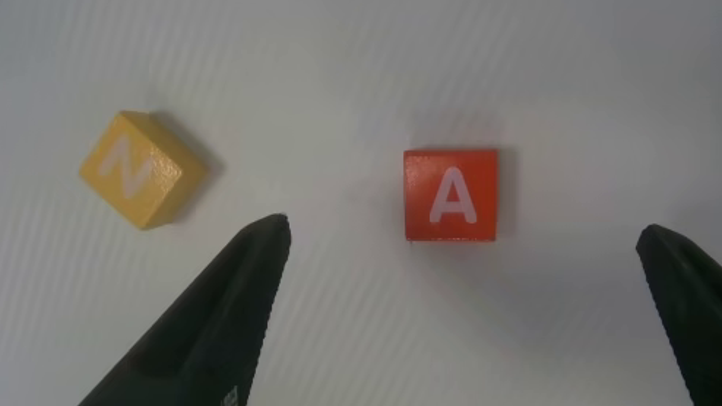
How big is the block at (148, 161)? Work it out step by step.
Real size ≈ 3.2 cm
Endpoints: (112, 205), (171, 134)
Apparent size = √((171 − 112)² + (205 − 134)²) = 92 px
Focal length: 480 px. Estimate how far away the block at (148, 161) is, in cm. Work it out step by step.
Distance from the camera = focal length × real size ÷ apparent size = 480 × 3.2 ÷ 92 = 16.7 cm
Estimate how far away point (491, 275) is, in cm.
17.3
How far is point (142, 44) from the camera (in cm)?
16.7
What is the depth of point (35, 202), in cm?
18.5
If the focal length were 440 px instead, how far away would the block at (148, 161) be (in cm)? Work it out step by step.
Distance from the camera = focal length × real size ÷ apparent size = 440 × 3.2 ÷ 92 = 15.3 cm
